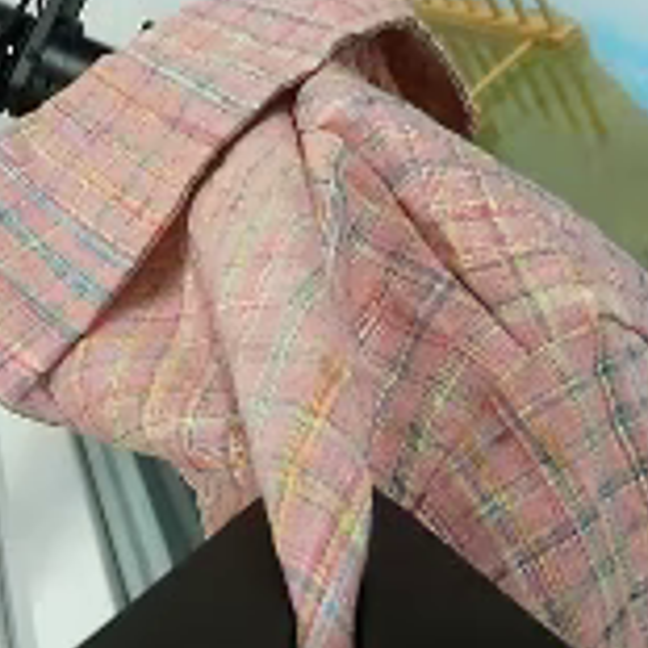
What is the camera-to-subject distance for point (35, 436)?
80.6cm

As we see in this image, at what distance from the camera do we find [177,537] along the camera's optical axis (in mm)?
623

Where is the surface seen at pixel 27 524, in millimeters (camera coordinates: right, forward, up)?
(-227, 724, -154)

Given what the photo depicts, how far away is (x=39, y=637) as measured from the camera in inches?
24.74

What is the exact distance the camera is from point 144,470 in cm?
69.3

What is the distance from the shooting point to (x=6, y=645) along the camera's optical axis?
24.96 inches

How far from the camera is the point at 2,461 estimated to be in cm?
80.8

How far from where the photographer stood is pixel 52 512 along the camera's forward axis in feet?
2.356

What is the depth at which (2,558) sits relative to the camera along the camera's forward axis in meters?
0.709

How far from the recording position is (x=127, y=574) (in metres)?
0.624
